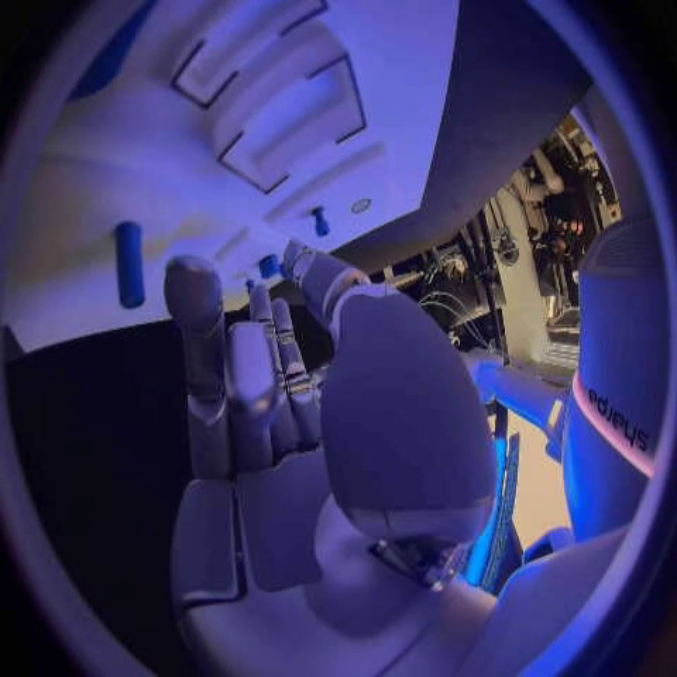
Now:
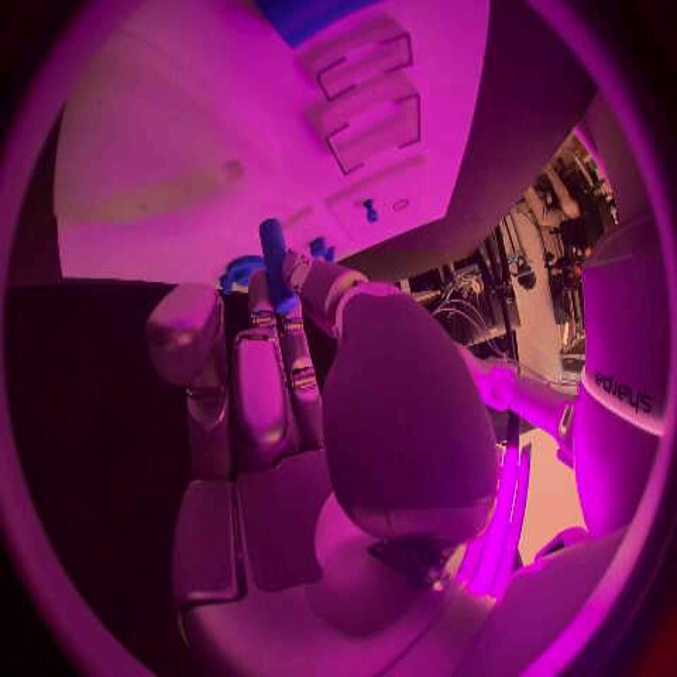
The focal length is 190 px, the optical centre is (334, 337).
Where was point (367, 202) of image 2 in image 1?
[316, 210]
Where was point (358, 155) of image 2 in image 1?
[278, 165]
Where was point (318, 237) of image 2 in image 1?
[267, 255]
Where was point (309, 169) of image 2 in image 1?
[228, 193]
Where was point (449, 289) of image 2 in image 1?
[432, 270]
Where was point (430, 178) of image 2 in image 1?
[395, 170]
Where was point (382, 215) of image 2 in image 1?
[337, 222]
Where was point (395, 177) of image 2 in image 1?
[346, 176]
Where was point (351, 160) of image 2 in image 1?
[272, 172]
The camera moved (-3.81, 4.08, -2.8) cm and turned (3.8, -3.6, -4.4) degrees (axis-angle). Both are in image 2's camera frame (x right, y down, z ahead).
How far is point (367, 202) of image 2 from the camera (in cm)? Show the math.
In image 1: (316, 210)
Lens distortion: too large to triangulate
Depth ≈ 19.5 cm
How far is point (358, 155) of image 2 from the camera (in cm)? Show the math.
In image 1: (278, 165)
Lens distortion: too large to triangulate
Depth ≈ 12.2 cm
